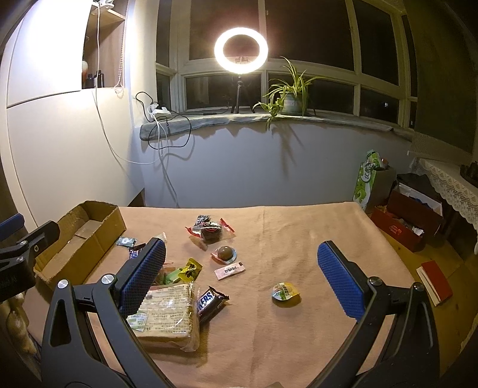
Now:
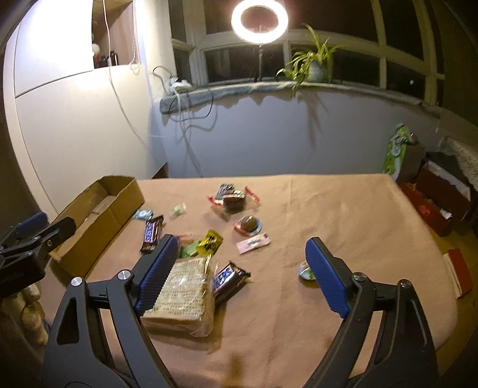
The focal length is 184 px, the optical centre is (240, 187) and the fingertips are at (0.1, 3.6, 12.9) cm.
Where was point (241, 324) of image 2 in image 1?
[224, 340]
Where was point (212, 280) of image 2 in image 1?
[196, 302]
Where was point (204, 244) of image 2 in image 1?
[185, 272]
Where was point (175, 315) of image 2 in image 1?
[166, 333]
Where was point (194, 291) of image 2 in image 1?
[181, 312]
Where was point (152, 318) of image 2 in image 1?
[145, 336]
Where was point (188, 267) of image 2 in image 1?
[174, 292]
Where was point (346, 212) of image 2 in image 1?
[314, 240]
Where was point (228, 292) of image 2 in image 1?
[209, 313]
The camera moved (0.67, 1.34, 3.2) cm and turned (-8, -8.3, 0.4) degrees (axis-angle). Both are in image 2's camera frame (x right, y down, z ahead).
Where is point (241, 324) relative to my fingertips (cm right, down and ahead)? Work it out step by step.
Same point in image 1: (224, 340)
Lens distortion: too large to triangulate
Depth by eye ≈ 16.5 cm
Right of the camera ≈ 0.1 cm
Down from the camera ≈ 15.4 cm
Offset = (right, down, depth) − fingertips = (0.1, 15.4, 16.5) − (0.1, 3.6, 12.9) = (0.0, 11.8, 3.6) cm
Between the fingers? no
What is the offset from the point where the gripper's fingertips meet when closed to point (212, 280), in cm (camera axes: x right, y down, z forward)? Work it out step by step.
Same point in image 1: (196, 302)
Lens distortion: too large to triangulate
Depth by eye ≈ 18.4 cm
Right of the camera ≈ -3.1 cm
Down from the camera ≈ 10.2 cm
Offset = (right, down, depth) − fingertips = (-3.1, 10.2, 18.4) − (0.1, 3.6, 12.9) = (-3.2, 6.6, 5.5) cm
Between the fingers? no
